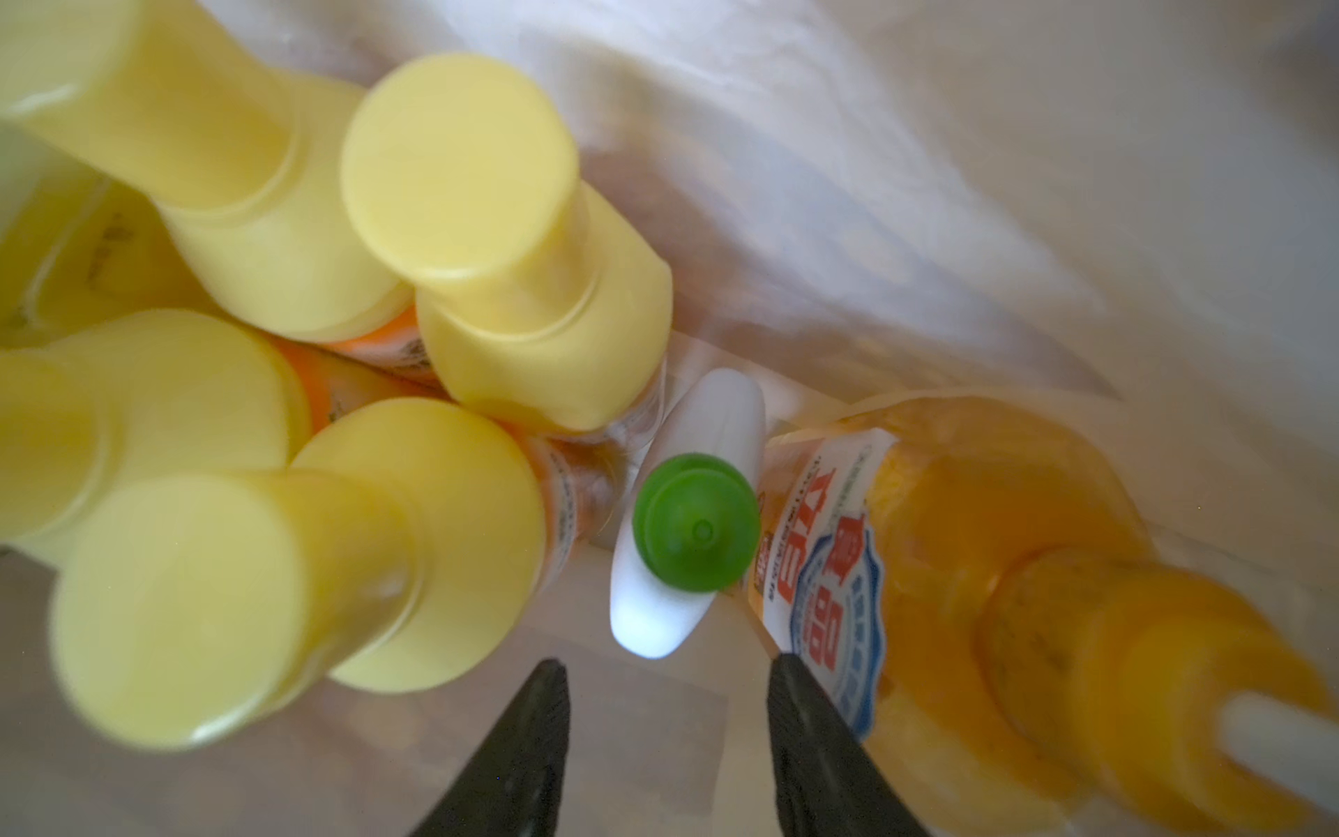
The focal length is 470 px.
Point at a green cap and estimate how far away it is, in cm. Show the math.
Position in the image: (694, 515)
Edge pixels: (696, 453), (696, 591)
Size in the image = 591 - 453 = 138 px
True size ≈ 2.8 cm
Distance from the camera = focal length · true size / size in the image = 470 · 2.8 / 138 = 9.5 cm
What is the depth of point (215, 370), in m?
0.089
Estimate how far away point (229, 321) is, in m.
0.099
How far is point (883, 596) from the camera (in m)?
0.095
